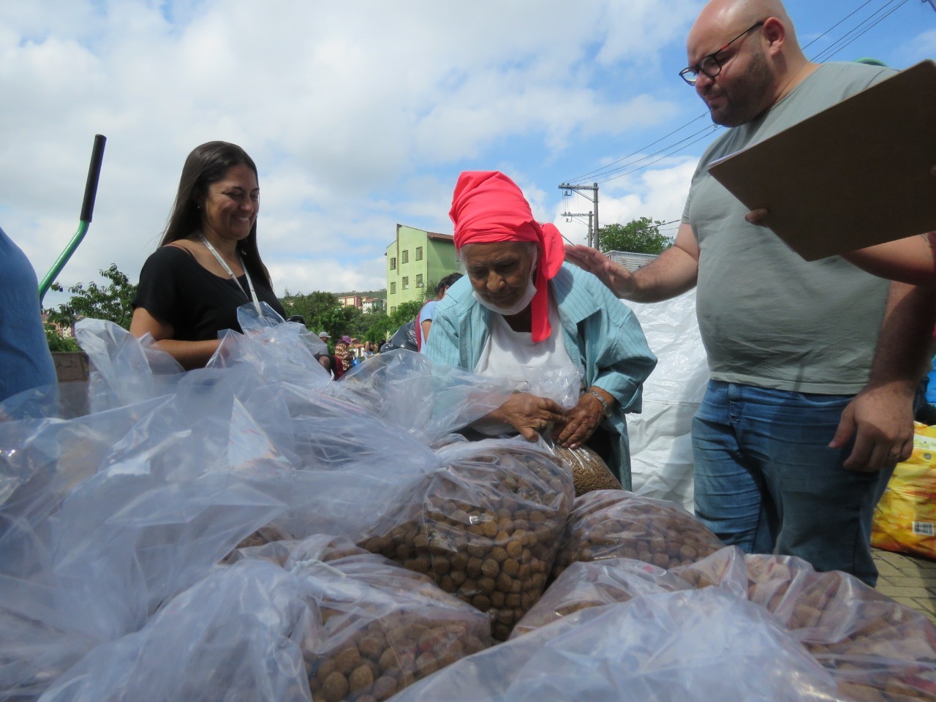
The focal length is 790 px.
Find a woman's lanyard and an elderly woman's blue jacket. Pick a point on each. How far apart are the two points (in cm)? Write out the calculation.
Woman's lanyard: pixel (231, 273), depth: about 196.2 cm
Elderly woman's blue jacket: pixel (583, 338), depth: about 165.9 cm
Gap across the image: about 85.0 cm
Depth gap = 196.2 - 165.9 = 30.3 cm
Total distance = sqrt(gap across the image^2 + depth gap^2) = sqrt(85.0^2 + 30.3^2) = 90.2 cm
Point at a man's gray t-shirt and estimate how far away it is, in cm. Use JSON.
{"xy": [772, 279], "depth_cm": 155.7}
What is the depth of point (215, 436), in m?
1.109
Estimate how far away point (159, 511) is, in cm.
100.4
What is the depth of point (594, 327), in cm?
164.9
